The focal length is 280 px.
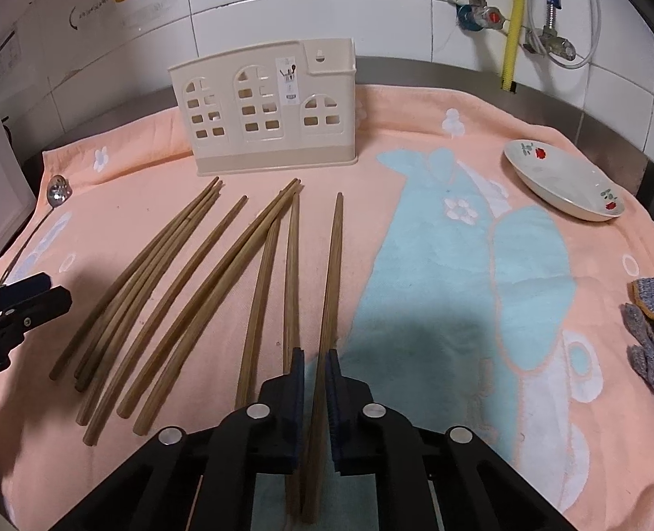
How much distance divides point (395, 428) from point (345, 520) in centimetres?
6.6

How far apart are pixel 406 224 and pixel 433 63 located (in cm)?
27.5

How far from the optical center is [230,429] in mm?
64

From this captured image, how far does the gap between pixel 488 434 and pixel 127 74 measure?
23.11 inches

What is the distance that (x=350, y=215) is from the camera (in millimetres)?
232

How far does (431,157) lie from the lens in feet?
1.043

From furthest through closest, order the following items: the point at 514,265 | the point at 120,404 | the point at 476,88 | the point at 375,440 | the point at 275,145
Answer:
the point at 476,88, the point at 275,145, the point at 514,265, the point at 120,404, the point at 375,440

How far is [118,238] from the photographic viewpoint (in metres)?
0.232

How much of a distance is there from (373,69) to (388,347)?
34.8cm

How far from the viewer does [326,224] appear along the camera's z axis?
8.86 inches

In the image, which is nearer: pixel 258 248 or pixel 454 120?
pixel 258 248

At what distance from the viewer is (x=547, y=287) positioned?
0.166m

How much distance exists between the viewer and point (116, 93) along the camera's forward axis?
1.014ft

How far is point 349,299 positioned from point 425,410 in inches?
3.11

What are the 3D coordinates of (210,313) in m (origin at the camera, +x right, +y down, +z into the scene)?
(-0.072, 0.029, 0.163)

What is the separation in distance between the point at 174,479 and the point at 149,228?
0.827 ft

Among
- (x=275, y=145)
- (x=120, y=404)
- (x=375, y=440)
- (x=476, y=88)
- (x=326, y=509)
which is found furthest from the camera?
(x=476, y=88)

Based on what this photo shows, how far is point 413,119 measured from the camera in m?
0.343

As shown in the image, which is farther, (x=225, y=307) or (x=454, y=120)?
(x=454, y=120)

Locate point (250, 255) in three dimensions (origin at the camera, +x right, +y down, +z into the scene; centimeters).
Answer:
(-5.5, -0.7, 20.1)

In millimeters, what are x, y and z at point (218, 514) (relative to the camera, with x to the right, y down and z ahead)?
(-21, 49, 37)

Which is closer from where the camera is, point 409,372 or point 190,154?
point 409,372

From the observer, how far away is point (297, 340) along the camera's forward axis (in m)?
0.151
